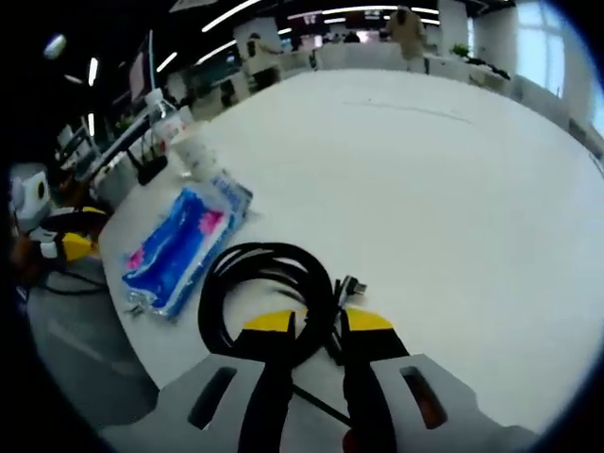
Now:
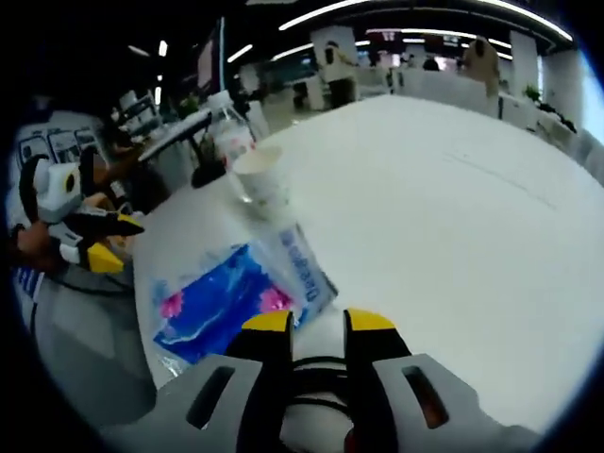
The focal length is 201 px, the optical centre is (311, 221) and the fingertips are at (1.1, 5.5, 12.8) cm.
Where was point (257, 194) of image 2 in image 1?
[190, 158]
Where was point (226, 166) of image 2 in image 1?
[165, 150]
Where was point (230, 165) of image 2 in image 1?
[168, 145]
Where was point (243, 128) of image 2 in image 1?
[175, 114]
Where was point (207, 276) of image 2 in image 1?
[159, 228]
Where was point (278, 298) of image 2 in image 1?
[213, 217]
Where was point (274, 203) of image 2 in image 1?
[204, 163]
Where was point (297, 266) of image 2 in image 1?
[225, 192]
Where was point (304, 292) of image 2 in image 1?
[230, 206]
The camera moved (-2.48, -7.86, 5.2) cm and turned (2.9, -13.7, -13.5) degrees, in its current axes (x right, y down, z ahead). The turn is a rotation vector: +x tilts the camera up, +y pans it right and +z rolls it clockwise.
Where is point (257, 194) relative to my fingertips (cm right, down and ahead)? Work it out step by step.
In image 1: (190, 158)
Lens distortion: too large to triangulate
Estimated depth ≈ 22.8 cm
Right of the camera ≈ -6.3 cm
Down from the camera ≈ -3.1 cm
Offset = (right, down, depth) - fingertips = (-6.3, -3.1, 22.8) - (1.1, 5.5, 12.8) = (-7.4, -8.6, 10.0) cm
Between the fingers? no
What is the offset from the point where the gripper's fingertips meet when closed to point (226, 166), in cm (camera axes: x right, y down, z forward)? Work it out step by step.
In image 1: (165, 150)
Lens distortion: too large to triangulate
Estimated depth ≈ 26.1 cm
Right of the camera ≈ -12.2 cm
Down from the camera ≈ -7.8 cm
Offset = (right, down, depth) - fingertips = (-12.2, -7.8, 26.1) - (1.1, 5.5, 12.8) = (-13.3, -13.3, 13.3) cm
Between the fingers? no
